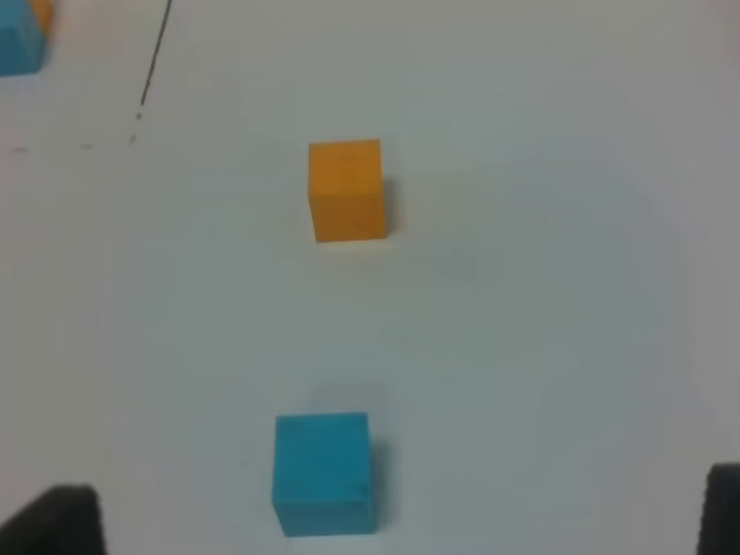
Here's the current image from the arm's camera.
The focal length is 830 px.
Looking at the gripper, is the blue block @ (324, 473) off to its left or its right? Tell me briefly. Answer: Confirmed: left.
Tell me if the tool tip is pointed at the orange block @ (346, 188) with no more than 50 mm of miss. Reply YES or NO. Answer: YES.
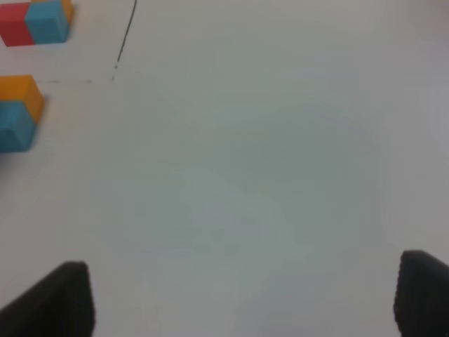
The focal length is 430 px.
Looking at the gripper, is the orange cube @ (20, 90) off to its left or its right? Tell me briefly. Answer: Confirmed: left.
